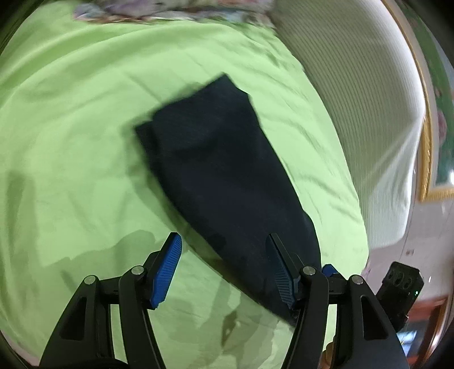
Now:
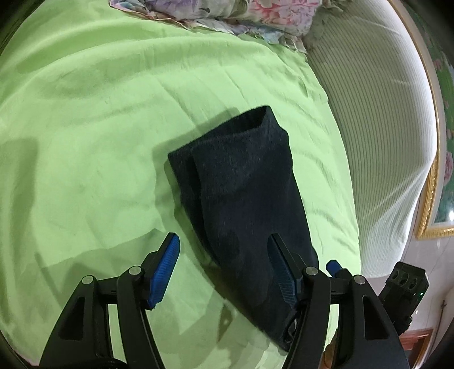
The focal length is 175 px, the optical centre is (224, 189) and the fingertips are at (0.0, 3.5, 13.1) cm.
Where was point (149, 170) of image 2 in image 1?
[119, 145]
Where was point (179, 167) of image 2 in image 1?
[144, 138]
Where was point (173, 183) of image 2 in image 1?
[142, 154]
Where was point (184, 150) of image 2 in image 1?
[147, 123]
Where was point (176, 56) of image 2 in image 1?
[135, 48]
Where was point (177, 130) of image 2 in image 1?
[142, 108]
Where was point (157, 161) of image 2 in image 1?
[125, 137]
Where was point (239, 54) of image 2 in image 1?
[197, 36]
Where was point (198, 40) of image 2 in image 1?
[154, 30]
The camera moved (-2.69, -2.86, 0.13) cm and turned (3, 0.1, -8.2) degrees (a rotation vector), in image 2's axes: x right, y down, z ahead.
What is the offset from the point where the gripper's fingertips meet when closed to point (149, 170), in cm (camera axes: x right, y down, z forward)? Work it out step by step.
In image 1: (119, 145)
Lens distortion: too large to triangulate
Estimated depth: about 12.9 cm
Right of the camera: about -5.9 cm
Down from the camera: about -1.6 cm
From the fingertips = (right, down, depth) - fingertips = (-5.9, -1.6, 12.9) - (0.0, 3.5, 13.1) = (-5.9, -5.1, -0.2) cm
Between the fingers? no
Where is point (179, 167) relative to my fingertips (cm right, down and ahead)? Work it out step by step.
In image 1: (144, 138)
Lens distortion: too large to triangulate
Estimated depth: about 13.4 cm
Right of the camera = (x - centre x) * depth / focal length = (179 - 224) * 13.4 / 175 = -3.4 cm
Down from the camera = (y - centre y) * depth / focal length = (167 - 189) * 13.4 / 175 = -1.7 cm
From the fingertips = (right, down, depth) - fingertips = (-3.4, -1.7, 13.4) - (0.0, 3.5, 13.1) = (-3.4, -5.2, 0.3) cm
Between the fingers? no
